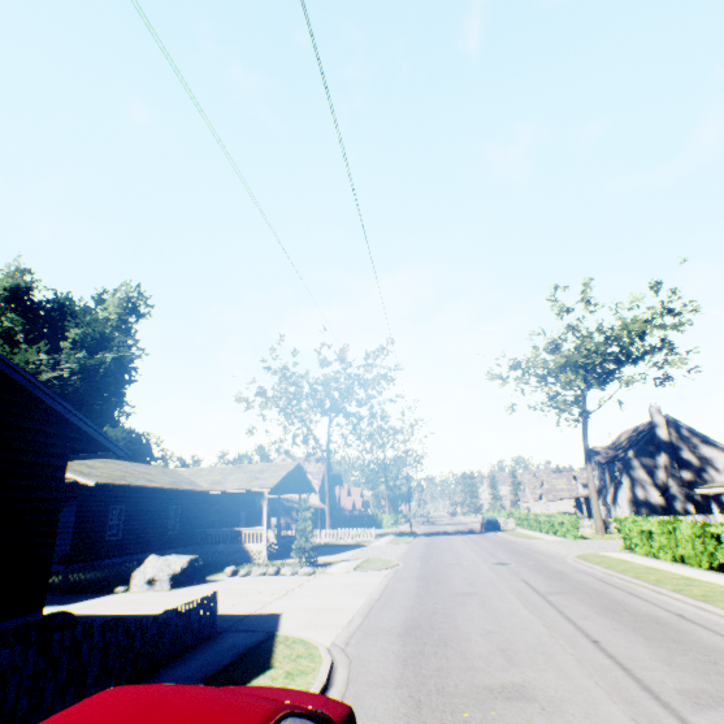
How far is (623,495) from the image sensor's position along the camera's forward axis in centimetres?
4459

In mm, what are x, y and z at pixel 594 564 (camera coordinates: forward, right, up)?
(18348, 10321, -9106)

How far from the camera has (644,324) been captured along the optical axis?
34608 millimetres

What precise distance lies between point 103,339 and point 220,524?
23.3 meters

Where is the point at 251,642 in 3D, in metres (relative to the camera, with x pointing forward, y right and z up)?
(8.94, -2.47, -6.29)

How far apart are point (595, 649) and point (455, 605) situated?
4735 millimetres

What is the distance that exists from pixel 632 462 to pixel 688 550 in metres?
31.2

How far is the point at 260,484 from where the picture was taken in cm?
2727

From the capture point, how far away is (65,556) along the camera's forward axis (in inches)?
682

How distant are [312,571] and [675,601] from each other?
13.8 meters

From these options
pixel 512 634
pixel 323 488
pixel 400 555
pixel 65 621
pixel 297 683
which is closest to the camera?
pixel 297 683

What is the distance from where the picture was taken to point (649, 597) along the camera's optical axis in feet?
40.5

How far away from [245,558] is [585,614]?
23594 mm

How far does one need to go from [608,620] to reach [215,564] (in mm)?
21762

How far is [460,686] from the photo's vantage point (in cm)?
659

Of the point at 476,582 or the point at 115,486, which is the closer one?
the point at 476,582

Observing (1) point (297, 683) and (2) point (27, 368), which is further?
(2) point (27, 368)

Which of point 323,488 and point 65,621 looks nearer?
point 65,621

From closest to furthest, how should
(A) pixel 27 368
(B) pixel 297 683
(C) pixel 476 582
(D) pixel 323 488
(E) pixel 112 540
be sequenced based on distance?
(B) pixel 297 683 → (C) pixel 476 582 → (E) pixel 112 540 → (A) pixel 27 368 → (D) pixel 323 488

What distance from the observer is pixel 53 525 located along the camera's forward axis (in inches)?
346

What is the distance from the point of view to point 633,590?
13325 millimetres

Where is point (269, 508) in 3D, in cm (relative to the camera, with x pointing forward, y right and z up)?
(4817, -1097, -1757)

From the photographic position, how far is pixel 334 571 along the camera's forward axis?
64.2 feet
